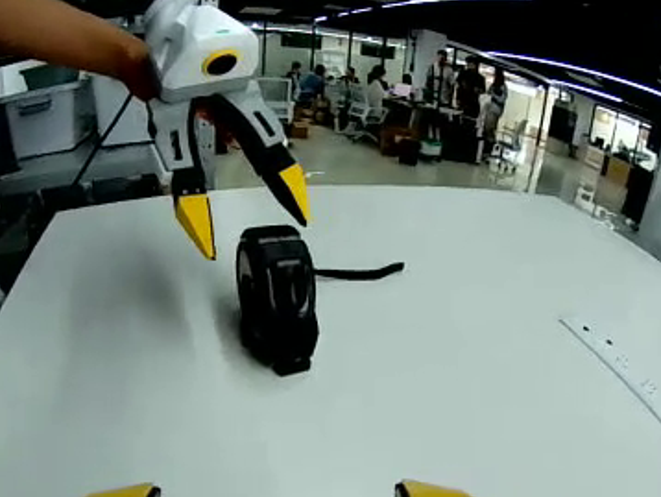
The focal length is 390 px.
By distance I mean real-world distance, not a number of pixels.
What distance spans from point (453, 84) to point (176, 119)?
5757mm

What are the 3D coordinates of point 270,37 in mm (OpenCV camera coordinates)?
(-847, -3441, 5631)

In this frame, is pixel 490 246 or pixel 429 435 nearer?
pixel 429 435

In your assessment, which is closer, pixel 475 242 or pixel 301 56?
pixel 475 242

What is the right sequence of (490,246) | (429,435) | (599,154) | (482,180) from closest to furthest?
(429,435) → (490,246) → (482,180) → (599,154)

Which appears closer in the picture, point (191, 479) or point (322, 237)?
point (191, 479)

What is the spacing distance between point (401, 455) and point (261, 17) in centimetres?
667.0

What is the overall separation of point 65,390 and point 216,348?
0.120 metres

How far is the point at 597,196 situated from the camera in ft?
14.238

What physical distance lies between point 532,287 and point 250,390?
366mm

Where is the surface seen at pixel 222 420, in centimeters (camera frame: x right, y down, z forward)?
(-6.5, 10.5, 21.7)

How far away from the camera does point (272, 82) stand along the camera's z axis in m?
4.036

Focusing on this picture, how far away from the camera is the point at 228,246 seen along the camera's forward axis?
437mm

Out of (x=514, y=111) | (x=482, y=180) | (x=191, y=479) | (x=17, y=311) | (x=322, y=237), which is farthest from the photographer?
(x=514, y=111)

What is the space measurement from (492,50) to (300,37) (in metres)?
3.151

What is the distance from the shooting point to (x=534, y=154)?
17.230 feet

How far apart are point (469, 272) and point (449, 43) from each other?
661.3cm

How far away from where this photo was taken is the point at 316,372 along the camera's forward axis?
270 mm

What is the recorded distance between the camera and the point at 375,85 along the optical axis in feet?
16.431

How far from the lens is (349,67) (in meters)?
5.639

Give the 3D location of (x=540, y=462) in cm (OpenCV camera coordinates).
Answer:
(14.8, 13.6, 20.7)

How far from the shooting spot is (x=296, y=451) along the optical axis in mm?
205

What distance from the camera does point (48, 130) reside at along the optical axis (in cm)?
99.7
